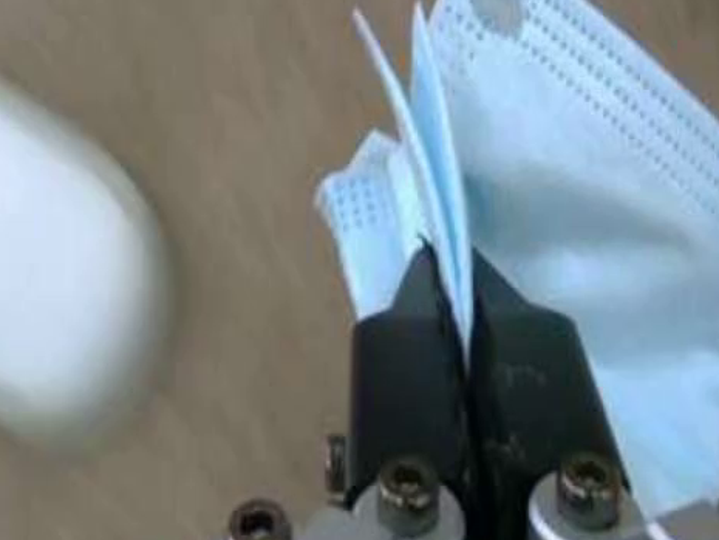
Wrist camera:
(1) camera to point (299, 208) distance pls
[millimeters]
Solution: around 296 millimeters
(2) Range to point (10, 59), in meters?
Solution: around 0.365 meters
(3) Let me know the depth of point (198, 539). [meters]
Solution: around 0.251 meters
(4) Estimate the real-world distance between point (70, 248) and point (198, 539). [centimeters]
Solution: around 9.4 centimeters
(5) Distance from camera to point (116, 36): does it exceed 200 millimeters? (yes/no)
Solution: yes
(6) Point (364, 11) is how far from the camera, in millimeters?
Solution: around 330 millimeters
